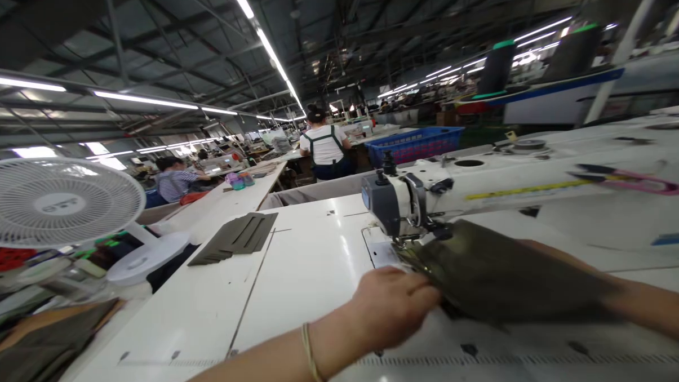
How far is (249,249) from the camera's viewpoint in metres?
0.451

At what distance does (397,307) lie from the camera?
189 millimetres

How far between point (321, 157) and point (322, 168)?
15.8 centimetres

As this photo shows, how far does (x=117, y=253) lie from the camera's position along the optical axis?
557 millimetres

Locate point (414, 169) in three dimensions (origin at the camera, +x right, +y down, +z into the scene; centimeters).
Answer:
(10.7, -4.2, 27.8)

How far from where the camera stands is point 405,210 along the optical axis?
0.267 metres

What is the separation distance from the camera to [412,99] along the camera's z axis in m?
6.477

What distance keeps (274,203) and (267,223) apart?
1.263 feet

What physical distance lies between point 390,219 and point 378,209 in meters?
0.029

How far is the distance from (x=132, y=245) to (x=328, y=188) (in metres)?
0.902

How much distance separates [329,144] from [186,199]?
1276 mm

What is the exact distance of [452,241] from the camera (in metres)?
0.339

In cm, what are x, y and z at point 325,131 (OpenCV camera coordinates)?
(-12.0, -65.8, 144.8)

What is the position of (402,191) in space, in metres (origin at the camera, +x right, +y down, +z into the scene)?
(0.081, 0.001, 0.249)

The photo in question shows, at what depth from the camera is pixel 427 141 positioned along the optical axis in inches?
59.32

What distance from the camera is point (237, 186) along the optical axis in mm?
1162

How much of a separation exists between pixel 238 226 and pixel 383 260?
1.551 feet

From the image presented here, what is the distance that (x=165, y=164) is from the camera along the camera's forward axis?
5.505ft
